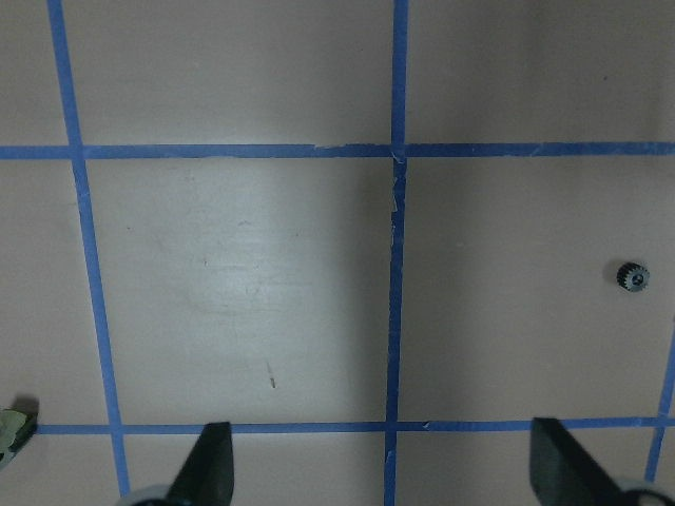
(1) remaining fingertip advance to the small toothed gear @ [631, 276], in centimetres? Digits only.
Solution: 23.4
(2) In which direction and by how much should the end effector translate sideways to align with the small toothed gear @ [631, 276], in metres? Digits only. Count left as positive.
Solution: -0.218
